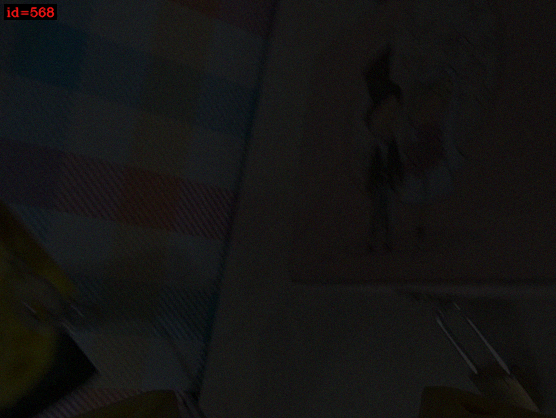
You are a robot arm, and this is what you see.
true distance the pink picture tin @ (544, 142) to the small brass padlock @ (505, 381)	12.8 cm
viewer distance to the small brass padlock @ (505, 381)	22.9 cm
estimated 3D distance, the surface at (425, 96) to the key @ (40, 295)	19.6 cm
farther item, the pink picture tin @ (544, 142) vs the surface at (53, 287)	The pink picture tin @ (544, 142)
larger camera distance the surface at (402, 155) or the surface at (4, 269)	The surface at (402, 155)
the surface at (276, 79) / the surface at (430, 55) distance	45.4 cm
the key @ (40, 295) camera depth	12.7 cm
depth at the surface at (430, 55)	24.1 cm
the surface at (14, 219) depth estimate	12.0 cm
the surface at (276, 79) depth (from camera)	67.5 cm
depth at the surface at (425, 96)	23.8 cm
